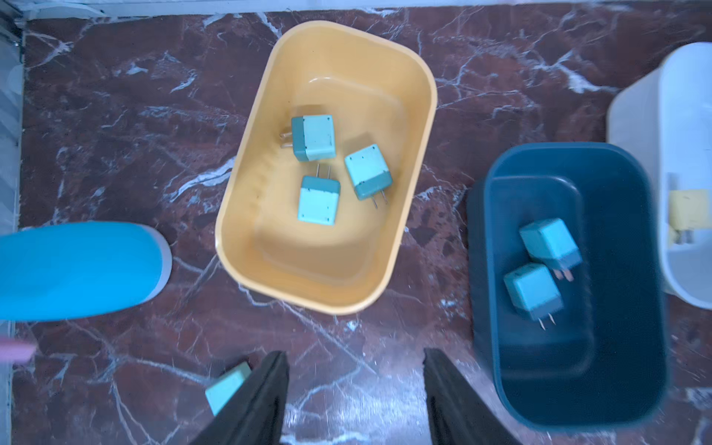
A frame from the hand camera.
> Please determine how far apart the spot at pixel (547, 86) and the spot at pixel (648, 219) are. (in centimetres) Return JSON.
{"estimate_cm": 17.8}
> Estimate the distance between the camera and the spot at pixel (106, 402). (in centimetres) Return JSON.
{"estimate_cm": 27.0}
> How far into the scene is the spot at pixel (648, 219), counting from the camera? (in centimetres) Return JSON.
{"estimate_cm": 23.7}
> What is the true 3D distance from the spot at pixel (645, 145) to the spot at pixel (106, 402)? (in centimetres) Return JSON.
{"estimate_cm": 62.4}
